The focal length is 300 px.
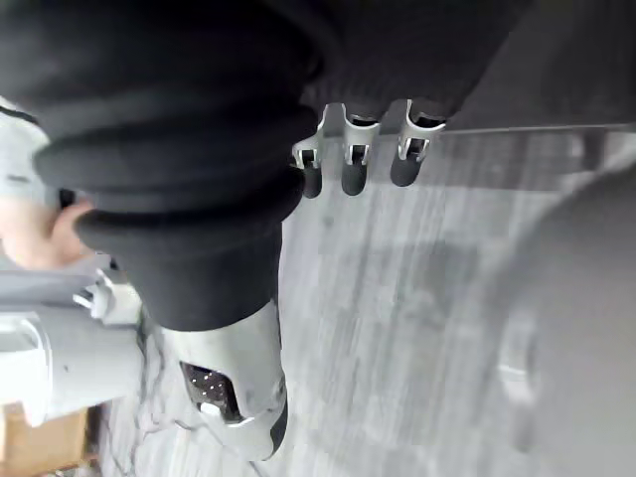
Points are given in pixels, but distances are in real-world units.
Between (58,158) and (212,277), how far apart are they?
0.031 meters

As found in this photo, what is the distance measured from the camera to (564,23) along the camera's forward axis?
0.151 m

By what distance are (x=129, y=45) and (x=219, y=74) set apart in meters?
0.011

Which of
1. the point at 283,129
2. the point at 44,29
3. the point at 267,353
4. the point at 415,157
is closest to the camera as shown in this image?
the point at 44,29

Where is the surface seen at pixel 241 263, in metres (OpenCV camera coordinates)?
(-0.014, 0.003, 0.063)

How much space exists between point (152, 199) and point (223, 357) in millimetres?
44

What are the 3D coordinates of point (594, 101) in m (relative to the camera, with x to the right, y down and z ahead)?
(0.205, -0.107, 0.211)

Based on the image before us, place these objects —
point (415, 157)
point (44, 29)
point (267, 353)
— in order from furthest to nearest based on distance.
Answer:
point (415, 157), point (267, 353), point (44, 29)

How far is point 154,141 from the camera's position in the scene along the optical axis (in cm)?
4.2

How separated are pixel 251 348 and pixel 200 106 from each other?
0.059 m

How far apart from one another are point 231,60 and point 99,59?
0.053 ft

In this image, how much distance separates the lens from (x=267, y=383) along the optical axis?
88 millimetres

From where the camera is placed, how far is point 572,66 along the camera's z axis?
7.12 inches

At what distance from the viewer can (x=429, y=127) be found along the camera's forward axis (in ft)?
0.411

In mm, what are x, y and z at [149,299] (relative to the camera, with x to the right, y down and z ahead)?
(-35, 11, 66)

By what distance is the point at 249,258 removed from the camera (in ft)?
0.211

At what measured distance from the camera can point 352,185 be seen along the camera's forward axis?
184 millimetres

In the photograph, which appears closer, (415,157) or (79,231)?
(79,231)

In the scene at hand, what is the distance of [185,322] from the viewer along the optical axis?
6.7 centimetres

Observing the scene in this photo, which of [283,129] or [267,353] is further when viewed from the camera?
[267,353]

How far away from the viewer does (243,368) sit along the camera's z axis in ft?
0.264

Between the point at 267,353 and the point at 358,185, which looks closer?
the point at 267,353
